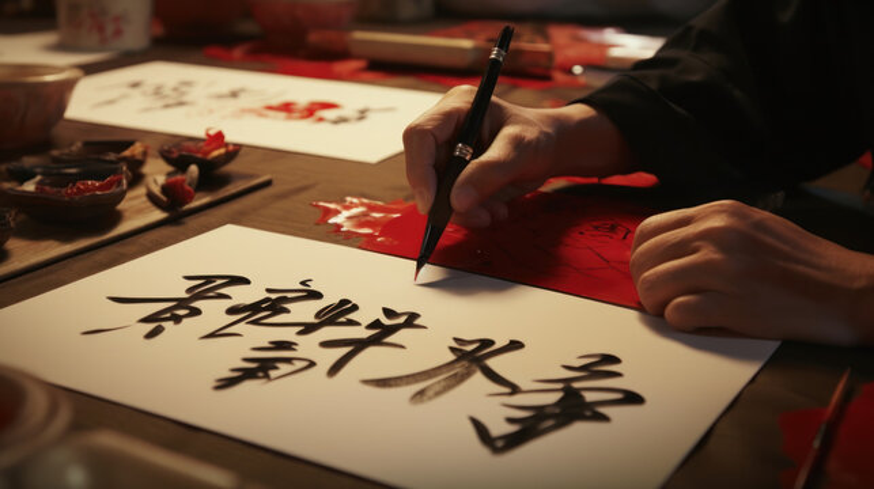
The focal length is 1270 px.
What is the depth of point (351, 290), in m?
0.834
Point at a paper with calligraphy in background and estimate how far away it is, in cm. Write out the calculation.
Location: (253, 107)
Opposite edges: (74, 91), (435, 102)
Size in the image = sqrt((435 - 74)**2 + (102 - 91)**2) = 361 px
Physical size ~ 37.4 cm
Depth = focal length * physical size / size in the image = 1270 * 37.4 / 361 = 131.6 cm
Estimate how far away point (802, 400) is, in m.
0.726
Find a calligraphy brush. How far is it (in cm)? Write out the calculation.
Location: (462, 151)
Opposite edges: (413, 279), (509, 26)
Size in the image = sqrt((509 - 413)**2 + (279 - 26)**2) = 271 px
Physical size ~ 19.6 cm
Depth = focal length * physical size / size in the image = 1270 * 19.6 / 271 = 91.9 cm
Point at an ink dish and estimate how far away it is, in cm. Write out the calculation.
Location: (103, 154)
Opposite edges: (50, 154), (147, 154)
Size in the image = 147 - 50 = 97 px
Physical size ~ 7.8 cm
Depth = focal length * physical size / size in the image = 1270 * 7.8 / 97 = 102.1 cm
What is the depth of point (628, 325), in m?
0.797
